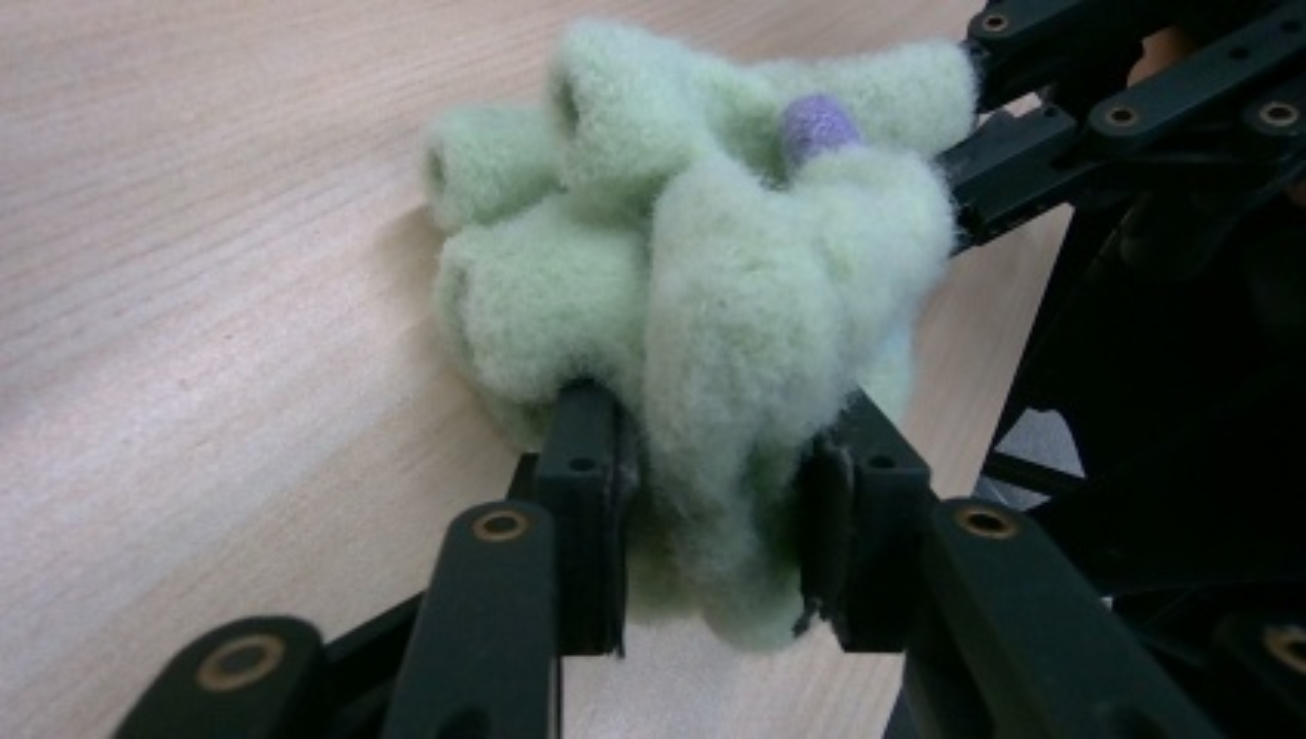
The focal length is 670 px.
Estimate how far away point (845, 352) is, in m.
0.079
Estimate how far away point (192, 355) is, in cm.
9.1
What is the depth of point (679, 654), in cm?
11.6
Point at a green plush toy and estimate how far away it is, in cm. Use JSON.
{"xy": [694, 217], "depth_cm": 7.9}
